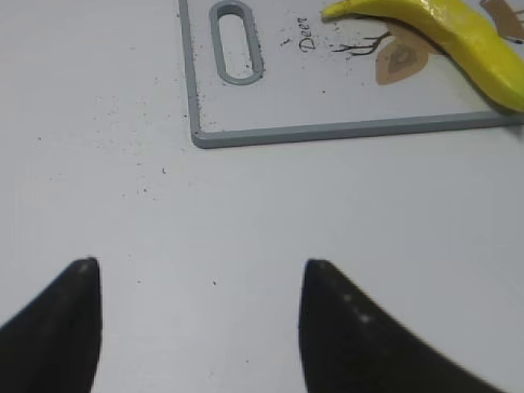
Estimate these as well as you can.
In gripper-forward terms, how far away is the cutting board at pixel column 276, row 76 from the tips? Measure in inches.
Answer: Approximately 13.7 in.
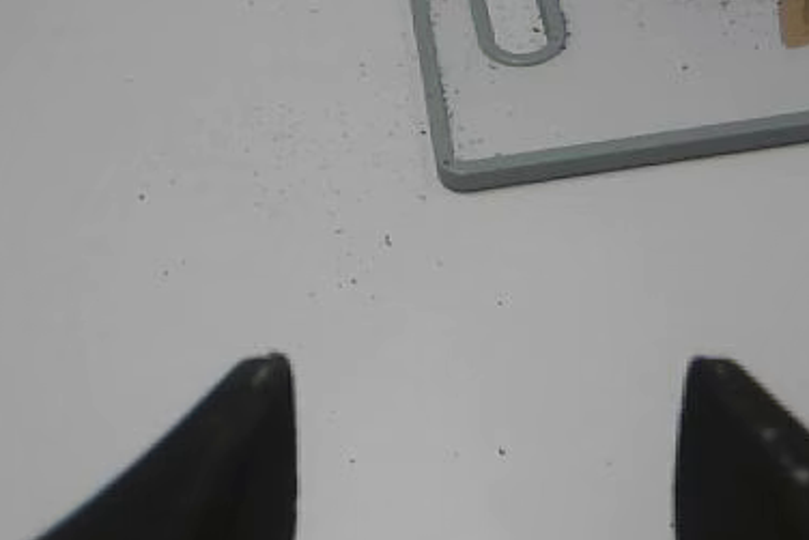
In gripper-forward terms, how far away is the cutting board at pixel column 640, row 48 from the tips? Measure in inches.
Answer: Approximately 13.9 in.
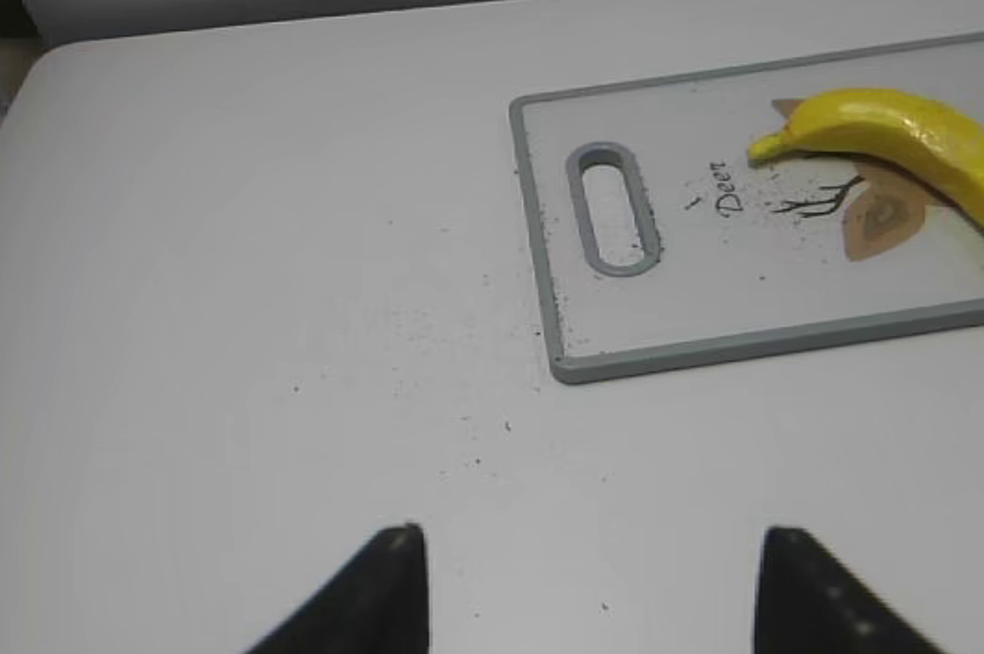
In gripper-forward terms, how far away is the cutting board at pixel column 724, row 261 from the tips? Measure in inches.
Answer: Approximately 13.9 in.
